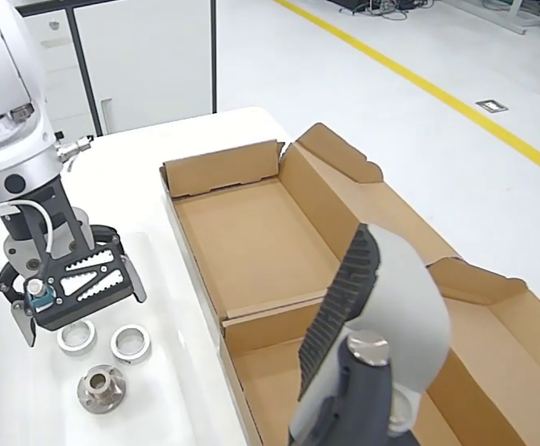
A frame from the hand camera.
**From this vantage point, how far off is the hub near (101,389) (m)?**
0.388 meters

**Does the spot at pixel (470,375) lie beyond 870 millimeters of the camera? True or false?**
False

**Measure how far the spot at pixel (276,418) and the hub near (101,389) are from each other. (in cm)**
19.3 centimeters

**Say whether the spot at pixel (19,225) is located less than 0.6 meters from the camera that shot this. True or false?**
True

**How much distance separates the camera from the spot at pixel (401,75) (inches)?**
103.3 inches

